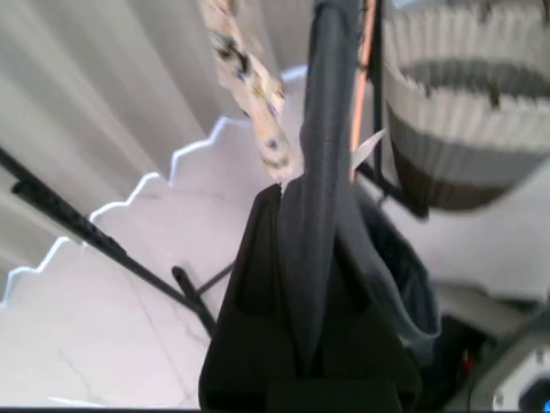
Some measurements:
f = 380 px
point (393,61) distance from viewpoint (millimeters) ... 1087
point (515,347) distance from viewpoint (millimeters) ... 403
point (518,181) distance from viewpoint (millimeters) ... 996
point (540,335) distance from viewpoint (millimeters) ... 402
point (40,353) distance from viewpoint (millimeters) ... 1201
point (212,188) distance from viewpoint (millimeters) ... 1417
